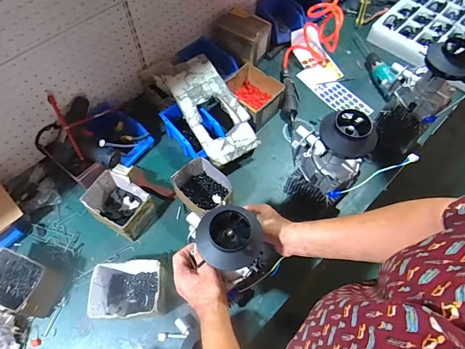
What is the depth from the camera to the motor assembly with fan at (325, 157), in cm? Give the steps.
Opposite edges: (331, 112), (331, 205)
True span parallel to the image plane: about 21.7 cm
Span in the image = 205 - 112 = 93 px
Focal length: about 330 px
Distance = focal length * true span / span in the image = 330 * 21.7 / 93 = 77.0 cm
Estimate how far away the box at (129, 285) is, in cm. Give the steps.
Opposite edges: (89, 288), (162, 288)
True span parallel to the image plane: about 16.5 cm
Span in the image = 162 - 89 = 73 px
Distance = focal length * true span / span in the image = 330 * 16.5 / 73 = 74.6 cm
